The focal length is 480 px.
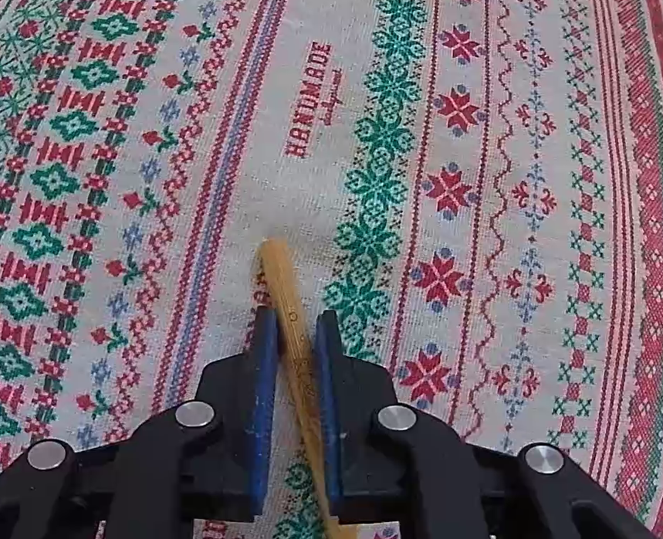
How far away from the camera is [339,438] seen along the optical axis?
83 millimetres

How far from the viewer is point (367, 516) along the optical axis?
0.243 feet

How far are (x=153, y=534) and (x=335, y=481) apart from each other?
0.031m

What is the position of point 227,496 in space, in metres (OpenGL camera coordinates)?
(-0.016, -0.037, -0.071)

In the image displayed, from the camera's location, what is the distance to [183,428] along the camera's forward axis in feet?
0.263

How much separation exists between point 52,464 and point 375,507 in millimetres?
55

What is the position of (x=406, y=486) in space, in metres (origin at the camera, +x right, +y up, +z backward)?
(0.013, -0.037, -0.074)

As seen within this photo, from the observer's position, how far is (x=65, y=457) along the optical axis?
0.226ft

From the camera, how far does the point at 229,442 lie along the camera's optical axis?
0.082 m

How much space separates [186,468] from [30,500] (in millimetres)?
28

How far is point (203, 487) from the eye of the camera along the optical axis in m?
0.072

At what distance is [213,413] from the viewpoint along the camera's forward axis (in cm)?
8.5

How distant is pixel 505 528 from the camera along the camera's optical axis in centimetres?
6.9

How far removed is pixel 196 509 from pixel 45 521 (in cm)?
2.6

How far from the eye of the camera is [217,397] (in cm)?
9.4

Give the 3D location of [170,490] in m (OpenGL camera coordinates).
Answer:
(-0.024, -0.035, -0.066)

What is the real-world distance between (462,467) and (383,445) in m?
0.015
